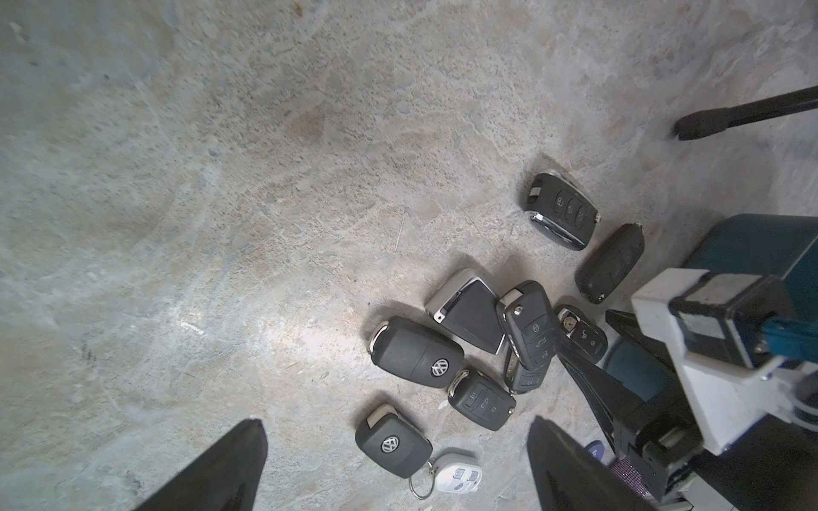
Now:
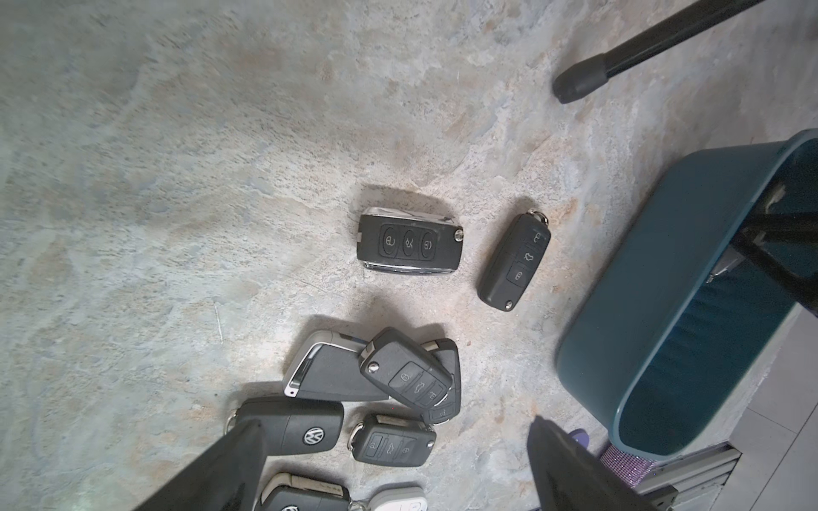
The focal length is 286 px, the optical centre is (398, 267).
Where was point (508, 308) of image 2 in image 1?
[598, 300]
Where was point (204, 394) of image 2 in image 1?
[361, 300]
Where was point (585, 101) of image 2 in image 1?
[688, 145]
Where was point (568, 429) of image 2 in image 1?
[588, 437]
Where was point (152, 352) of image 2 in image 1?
[341, 241]
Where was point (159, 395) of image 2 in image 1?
[327, 287]
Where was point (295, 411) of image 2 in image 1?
[434, 337]
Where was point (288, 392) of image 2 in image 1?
[436, 317]
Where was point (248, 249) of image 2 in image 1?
[447, 173]
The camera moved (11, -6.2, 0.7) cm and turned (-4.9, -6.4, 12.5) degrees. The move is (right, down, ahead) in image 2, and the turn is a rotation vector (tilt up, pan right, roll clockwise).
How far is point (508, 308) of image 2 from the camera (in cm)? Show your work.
In image 1: (598, 300)
Lens distortion: small
Without the rotation = (598, 300) rotated by (4.9, 6.4, -12.5) degrees = (650, 226)
Disparity in x = 650 - 508 = 142 px
Pixels from centre = 650 - 398 = 252 px
Depth = (focal length * move right - pixels from centre * move ahead) / disparity = (286 * 11 - 252 * 0.7) / 142 = (3146 - 176.4) / 142 = 2969.6 / 142 = 20.9 cm
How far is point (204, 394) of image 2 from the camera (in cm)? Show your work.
In image 1: (361, 300)
Lens distortion: small
Without the rotation = (361, 300) rotated by (4.9, 6.4, -12.5) degrees = (398, 279)
Disparity in x = 398 - 204 = 194 px
Pixels from centre = 398 - 398 = 0 px
Depth = (focal length * move right - pixels from centre * move ahead) / disparity = (286 * 11 - 0 * 0.7) / 194 = (3146 - 0) / 194 = 3146 / 194 = 16.2 cm
